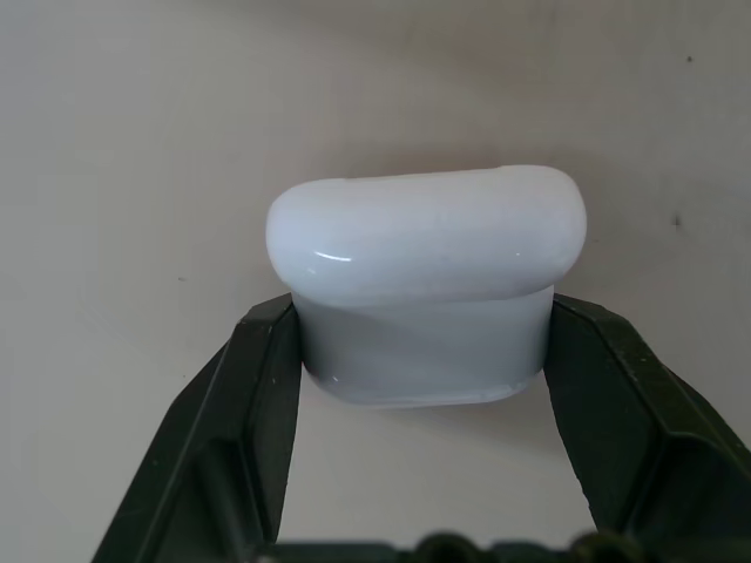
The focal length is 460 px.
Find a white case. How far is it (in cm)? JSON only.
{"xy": [424, 285], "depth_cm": 7.5}
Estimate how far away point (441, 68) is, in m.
0.08
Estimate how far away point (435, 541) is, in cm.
5.0
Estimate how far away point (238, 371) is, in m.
0.07
